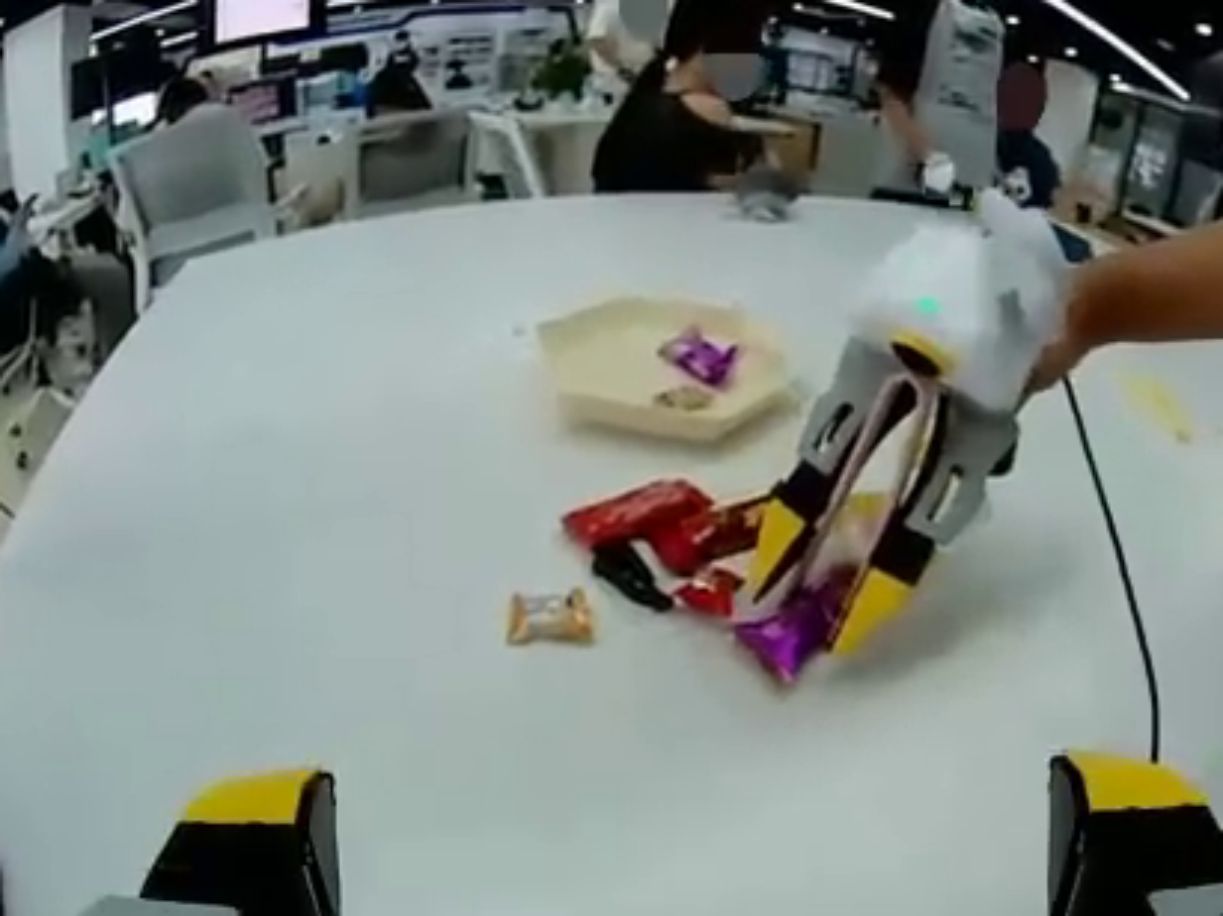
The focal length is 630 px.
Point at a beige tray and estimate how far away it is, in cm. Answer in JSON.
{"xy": [599, 349], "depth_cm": 53.0}
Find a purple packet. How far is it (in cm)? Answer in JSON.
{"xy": [694, 355], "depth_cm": 50.6}
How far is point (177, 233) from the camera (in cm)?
127.7
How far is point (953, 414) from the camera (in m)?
0.253
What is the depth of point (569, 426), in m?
0.444
